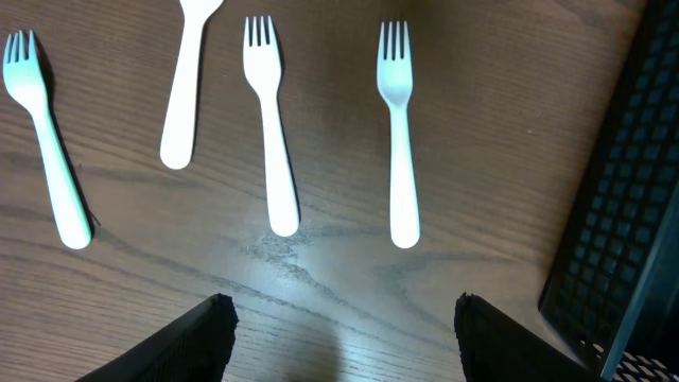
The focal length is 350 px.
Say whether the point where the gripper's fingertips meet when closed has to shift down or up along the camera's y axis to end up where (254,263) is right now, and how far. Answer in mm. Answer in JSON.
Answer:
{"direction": "down", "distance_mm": 22}

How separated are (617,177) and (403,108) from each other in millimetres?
148

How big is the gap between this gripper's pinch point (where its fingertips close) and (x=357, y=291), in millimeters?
182

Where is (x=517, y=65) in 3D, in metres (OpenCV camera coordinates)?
(0.127, -0.092, 0.250)

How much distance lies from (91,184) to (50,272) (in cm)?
8.0

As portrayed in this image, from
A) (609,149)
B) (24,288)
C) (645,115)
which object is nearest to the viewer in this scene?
(645,115)

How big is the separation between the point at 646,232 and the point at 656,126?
6.6cm

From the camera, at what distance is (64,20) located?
241 millimetres

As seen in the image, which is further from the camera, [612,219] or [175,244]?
[175,244]

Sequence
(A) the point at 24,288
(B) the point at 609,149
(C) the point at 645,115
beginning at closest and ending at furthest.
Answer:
(C) the point at 645,115, (B) the point at 609,149, (A) the point at 24,288

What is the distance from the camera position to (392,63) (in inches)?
9.59

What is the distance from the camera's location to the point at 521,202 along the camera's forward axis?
264 millimetres

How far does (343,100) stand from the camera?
25.2cm

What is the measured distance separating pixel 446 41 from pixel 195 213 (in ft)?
0.74

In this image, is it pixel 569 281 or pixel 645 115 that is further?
pixel 569 281

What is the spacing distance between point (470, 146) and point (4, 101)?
1.123 feet

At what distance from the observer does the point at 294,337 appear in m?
0.28

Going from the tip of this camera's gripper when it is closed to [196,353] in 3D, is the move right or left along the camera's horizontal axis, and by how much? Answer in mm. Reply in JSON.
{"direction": "left", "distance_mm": 31}

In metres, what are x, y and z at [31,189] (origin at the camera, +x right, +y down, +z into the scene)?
(-0.234, -0.002, 0.257)

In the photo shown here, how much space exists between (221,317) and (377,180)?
0.607ft

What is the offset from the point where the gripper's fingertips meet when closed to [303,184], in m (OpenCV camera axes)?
(-0.028, -0.040, 0.164)

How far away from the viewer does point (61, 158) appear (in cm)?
25.1

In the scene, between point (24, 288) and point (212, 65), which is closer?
point (212, 65)

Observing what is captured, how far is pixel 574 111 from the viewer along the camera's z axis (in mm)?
255

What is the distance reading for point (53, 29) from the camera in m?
0.24

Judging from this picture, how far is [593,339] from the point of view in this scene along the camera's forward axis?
0.21 metres

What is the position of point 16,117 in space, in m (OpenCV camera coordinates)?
(-0.238, -0.054, 0.249)
